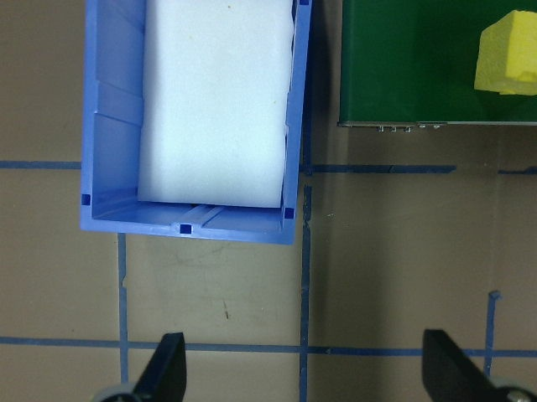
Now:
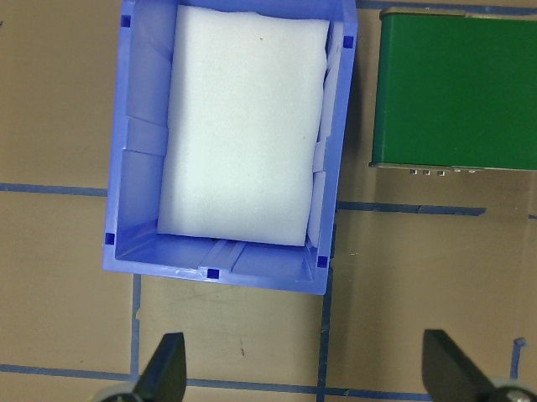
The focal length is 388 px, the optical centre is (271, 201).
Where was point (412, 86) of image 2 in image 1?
[374, 45]
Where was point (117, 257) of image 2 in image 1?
[93, 217]
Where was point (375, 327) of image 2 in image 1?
[353, 285]
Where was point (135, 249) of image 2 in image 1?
[114, 211]
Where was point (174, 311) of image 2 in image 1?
[160, 278]
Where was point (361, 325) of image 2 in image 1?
[339, 284]
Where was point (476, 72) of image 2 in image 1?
[436, 28]
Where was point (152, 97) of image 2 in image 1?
[124, 66]
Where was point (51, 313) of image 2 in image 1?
[41, 285]
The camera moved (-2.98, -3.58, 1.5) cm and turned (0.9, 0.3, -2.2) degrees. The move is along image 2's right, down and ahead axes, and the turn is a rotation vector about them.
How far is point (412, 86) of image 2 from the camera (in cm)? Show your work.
In image 1: (374, 45)
Lens distortion: small
Corrected for the turn = (374, 45) rotated by (-0.9, -0.3, 2.2) degrees = (377, 56)
Parallax in x = 377 - 412 = -35 px
Pixels from centre = 377 - 271 = 106 px
Depth = (focal length * move right - pixels from centre * move ahead) / parallax = (388 * (-2.98) - 106 * 1.5) / (-35) = (-1156.24 - 159) / (-35) = -1315.24 / (-35) = 37.6 cm
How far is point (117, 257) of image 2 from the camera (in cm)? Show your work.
In image 1: (93, 217)
Lens distortion: small
Corrected for the turn = (93, 217) rotated by (-0.9, -0.3, 2.2) degrees = (90, 216)
Parallax in y = 216 - 257 = -41 px
Pixels from centre = 216 - 201 = 15 px
Depth = (focal length * move down - pixels from centre * move ahead) / parallax = (388 * (-3.58) - 15 * 1.5) / (-41) = (-1389.04 - 22.5) / (-41) = -1411.54 / (-41) = 34.4 cm
